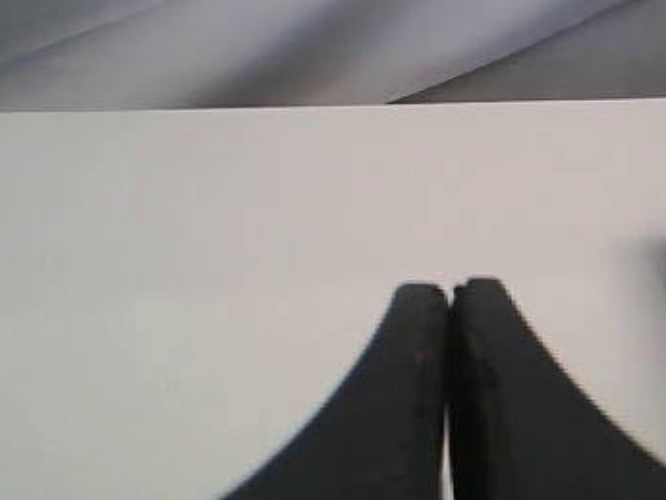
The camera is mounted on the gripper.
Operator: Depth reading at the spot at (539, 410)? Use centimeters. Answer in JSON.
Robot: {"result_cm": 8.5}
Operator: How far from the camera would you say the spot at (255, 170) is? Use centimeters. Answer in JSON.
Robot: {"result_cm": 63.0}
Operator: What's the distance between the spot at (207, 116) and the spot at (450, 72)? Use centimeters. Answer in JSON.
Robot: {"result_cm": 34.1}
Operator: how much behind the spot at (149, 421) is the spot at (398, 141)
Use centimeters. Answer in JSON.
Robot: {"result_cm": 21.0}
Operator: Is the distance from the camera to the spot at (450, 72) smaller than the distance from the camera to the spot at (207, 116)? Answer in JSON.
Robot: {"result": false}
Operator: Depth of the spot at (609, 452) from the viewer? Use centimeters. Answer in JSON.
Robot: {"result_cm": 7.8}
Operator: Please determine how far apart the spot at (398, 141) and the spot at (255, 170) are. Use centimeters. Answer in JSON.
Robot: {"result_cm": 9.9}
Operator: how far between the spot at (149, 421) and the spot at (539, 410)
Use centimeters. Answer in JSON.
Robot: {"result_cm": 37.0}
